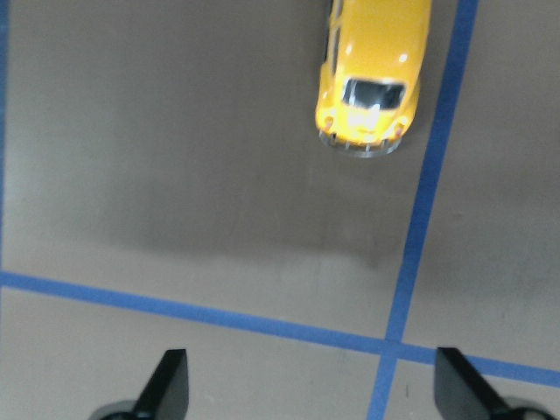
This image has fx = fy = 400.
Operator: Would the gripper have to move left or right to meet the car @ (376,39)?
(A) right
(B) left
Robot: (A)
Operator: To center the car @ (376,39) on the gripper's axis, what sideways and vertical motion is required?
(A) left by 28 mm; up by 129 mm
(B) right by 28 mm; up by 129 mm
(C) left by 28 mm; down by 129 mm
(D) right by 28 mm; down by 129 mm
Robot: (B)
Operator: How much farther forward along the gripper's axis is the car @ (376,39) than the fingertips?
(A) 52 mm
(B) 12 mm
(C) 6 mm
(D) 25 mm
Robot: (D)
